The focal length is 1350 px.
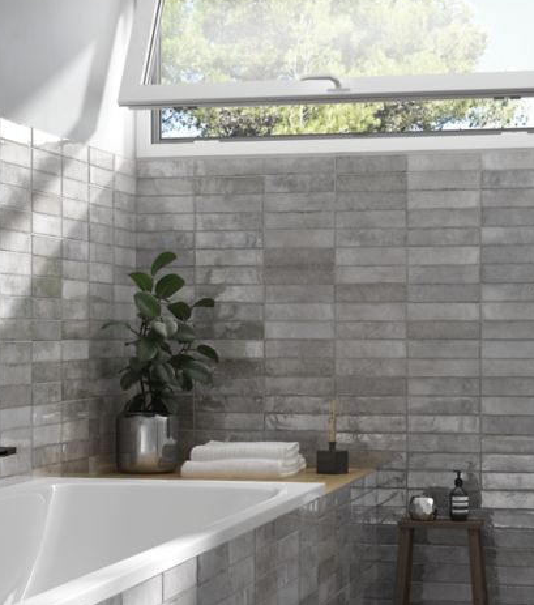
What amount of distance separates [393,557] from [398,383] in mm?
625

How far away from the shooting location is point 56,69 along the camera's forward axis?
172 inches

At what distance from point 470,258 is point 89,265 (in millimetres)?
1339

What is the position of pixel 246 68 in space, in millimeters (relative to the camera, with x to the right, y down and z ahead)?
(-76, -844, 4910)

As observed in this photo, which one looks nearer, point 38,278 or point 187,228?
point 38,278

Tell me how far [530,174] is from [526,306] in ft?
1.52

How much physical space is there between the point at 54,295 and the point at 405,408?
1.34m

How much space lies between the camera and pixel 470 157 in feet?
15.8

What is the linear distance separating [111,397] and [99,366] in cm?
18

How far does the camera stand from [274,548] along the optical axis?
3.54m

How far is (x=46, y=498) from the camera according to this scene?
4022 millimetres

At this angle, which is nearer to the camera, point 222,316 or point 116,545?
point 116,545

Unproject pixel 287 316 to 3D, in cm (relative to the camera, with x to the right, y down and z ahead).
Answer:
(8, 5, 494)

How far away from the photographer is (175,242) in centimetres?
504

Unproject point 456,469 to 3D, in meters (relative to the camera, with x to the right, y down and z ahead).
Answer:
(0.67, 0.59, 4.79)

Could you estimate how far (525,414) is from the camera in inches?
187

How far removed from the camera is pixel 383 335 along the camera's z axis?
15.9ft

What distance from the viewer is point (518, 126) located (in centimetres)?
484

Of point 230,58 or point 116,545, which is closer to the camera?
point 116,545

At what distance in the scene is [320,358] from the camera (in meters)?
4.90

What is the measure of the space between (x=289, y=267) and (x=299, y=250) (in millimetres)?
72
